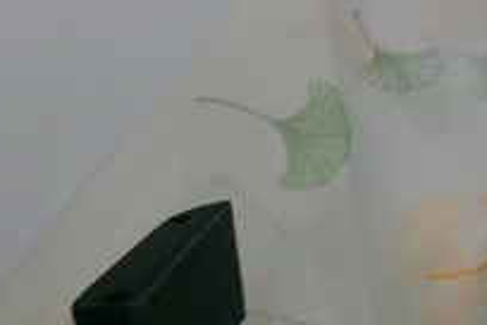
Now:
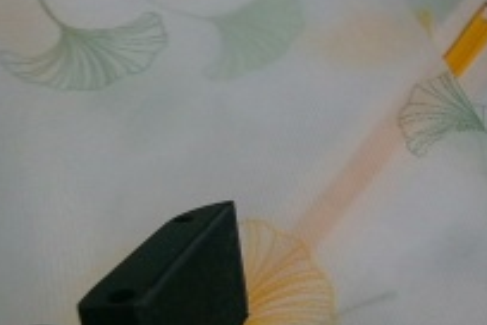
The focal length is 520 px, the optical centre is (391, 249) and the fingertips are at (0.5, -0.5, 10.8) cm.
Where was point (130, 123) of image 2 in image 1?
[424, 118]
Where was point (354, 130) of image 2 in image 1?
out of view
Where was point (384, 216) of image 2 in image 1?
out of view
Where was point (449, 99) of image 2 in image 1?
out of view
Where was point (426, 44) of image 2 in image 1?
out of view
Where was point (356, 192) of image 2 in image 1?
out of view
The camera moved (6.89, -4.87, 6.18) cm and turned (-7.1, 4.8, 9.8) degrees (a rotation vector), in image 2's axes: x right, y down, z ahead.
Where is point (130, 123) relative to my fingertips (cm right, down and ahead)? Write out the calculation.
Match in image 1: (424, 118)
Lens distortion: small
Without the rotation = (424, 118) rotated by (7.1, -4.8, -9.8) degrees = (352, 47)
Parallax in x = 352 - 130 = 222 px
Pixels from centre = 352 - 391 = -39 px
Depth = (focal length × move right - pixels from centre × move ahead) / parallax = (520 × 6.89 - (-39) × 6.18) / 222 = (3582.8 - (-241.02)) / 222 = 3823.82 / 222 = 17.2 cm
Right of the camera = (x - centre x) × depth / focal length = (130 - 391) × 17.2 / 520 = -8.6 cm
Down from the camera = (y - centre y) × depth / focal length = (123 - 249) × 17.2 / 520 = -4.2 cm
Offset = (right, down, depth) - fingertips = (-8.6, -4.2, 17.2) - (0.5, -0.5, 10.8) = (-9.1, -3.7, 6.4) cm
Between the fingers? no
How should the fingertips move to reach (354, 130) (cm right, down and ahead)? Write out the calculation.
Match in image 1: out of view, so can't triangulate
Depth ≈ 17.9 cm
Right of the camera = (x - centre x) × depth / focal length = (354 - 391) × 17.9 / 520 = -1.3 cm
Down from the camera = (y - centre y) × depth / focal length = (130 - 249) × 17.9 / 520 = -4.1 cm
Offset = (right, down, depth) - fingertips = (-1.3, -4.1, 17.9) - (0.5, -0.5, 10.8) = (-1.8, -3.6, 7.1) cm
Between the fingers? no
